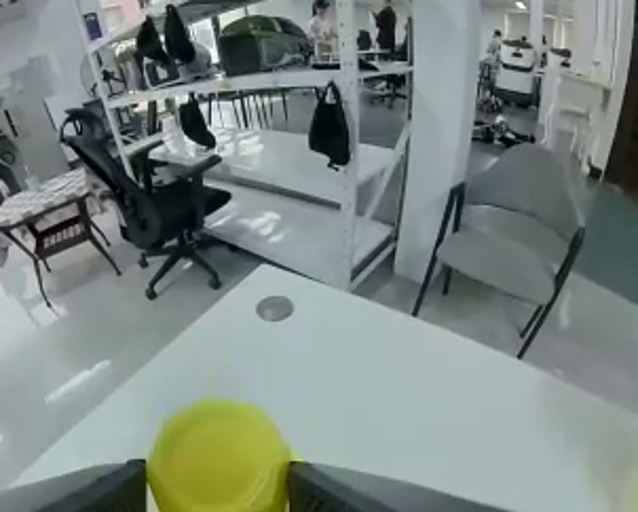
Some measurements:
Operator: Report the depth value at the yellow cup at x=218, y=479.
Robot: Looks like 9.0 centimetres.
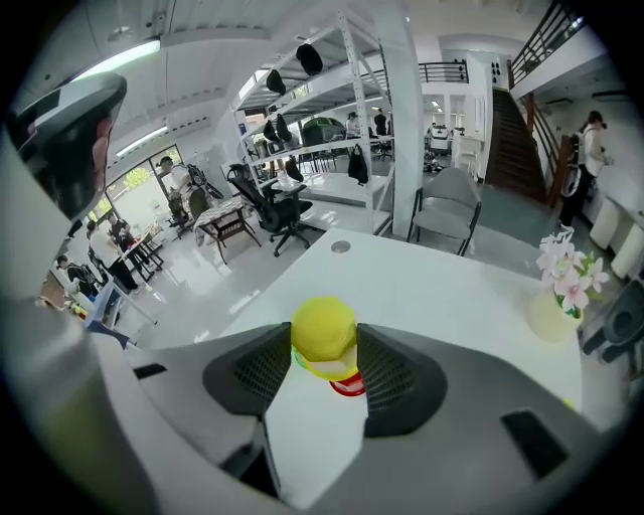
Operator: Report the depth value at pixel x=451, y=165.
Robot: Looks like 282.7 centimetres.
